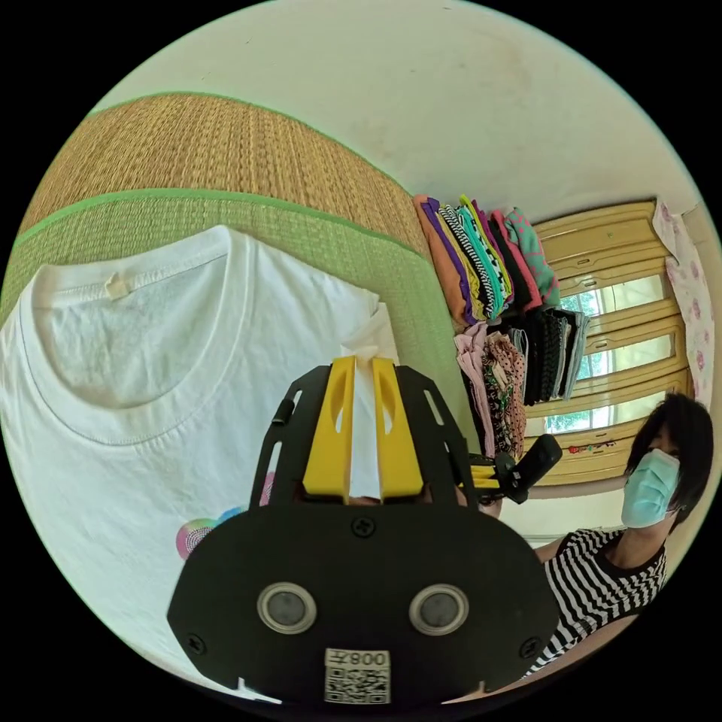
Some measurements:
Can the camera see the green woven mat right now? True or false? true
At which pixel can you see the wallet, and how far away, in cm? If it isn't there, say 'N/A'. N/A
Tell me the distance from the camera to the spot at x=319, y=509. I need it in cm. about 5.1 centimetres
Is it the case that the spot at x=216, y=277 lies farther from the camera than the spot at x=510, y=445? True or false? false
